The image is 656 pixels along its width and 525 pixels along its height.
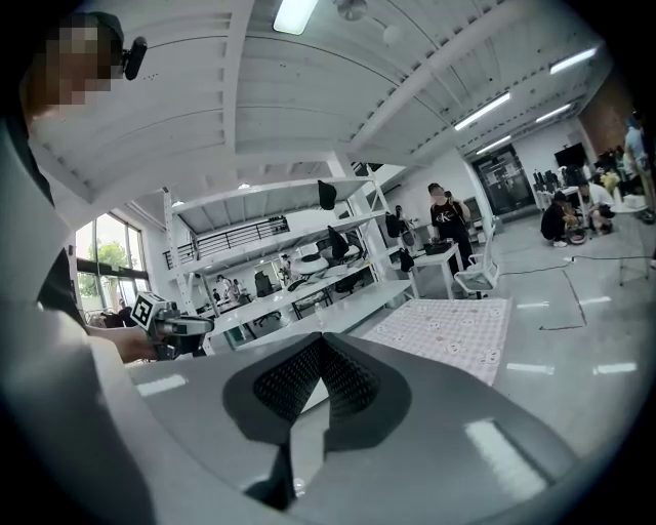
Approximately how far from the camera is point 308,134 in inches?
73.68

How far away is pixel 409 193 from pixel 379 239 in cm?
348.3

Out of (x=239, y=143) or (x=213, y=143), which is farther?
(x=239, y=143)

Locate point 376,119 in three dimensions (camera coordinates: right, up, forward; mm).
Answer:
(710, 1963, 1706)

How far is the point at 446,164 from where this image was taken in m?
3.237

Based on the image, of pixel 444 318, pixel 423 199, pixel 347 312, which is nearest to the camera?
pixel 444 318

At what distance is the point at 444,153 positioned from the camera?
3.148 meters

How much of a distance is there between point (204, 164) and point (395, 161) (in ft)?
11.348

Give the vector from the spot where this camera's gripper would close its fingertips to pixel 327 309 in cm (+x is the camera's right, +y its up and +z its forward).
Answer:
(1.7, -52.5, 158.6)

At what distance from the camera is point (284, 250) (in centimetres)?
166.5

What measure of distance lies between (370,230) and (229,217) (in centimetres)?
169.6

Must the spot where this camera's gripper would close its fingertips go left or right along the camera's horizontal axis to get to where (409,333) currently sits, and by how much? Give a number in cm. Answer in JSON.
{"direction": "right", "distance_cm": 44.3}

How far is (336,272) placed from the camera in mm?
1205

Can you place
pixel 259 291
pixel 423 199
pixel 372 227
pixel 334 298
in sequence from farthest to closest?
1. pixel 423 199
2. pixel 259 291
3. pixel 334 298
4. pixel 372 227

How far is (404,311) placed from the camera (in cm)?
95.3

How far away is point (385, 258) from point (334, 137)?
2.058m

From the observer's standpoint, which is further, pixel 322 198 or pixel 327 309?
pixel 327 309

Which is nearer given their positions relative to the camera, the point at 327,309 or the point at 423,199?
the point at 327,309

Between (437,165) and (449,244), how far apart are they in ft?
11.421

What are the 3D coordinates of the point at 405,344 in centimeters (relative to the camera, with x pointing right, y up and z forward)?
(38.6, -42.3, 65.4)

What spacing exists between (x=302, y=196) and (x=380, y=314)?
1755 millimetres

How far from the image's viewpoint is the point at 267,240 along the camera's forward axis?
103.1 cm

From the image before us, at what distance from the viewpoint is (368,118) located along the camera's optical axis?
1.813 metres

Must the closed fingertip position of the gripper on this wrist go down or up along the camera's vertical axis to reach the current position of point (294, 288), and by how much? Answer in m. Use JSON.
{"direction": "down", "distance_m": 0.174}

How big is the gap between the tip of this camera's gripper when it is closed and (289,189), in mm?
1336

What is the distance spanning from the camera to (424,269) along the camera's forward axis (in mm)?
3408

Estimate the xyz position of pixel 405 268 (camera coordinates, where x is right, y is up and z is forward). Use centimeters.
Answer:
(83.6, -11.0, 153.8)
